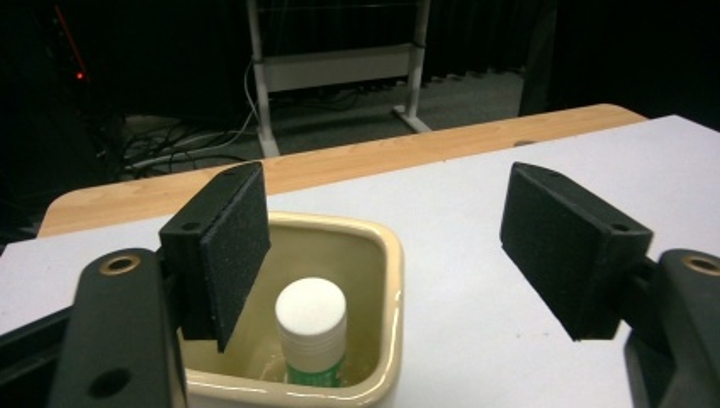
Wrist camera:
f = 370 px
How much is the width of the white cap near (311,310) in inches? 0.9 in
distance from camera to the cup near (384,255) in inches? 6.1 in
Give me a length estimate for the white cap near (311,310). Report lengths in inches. 1.3 in
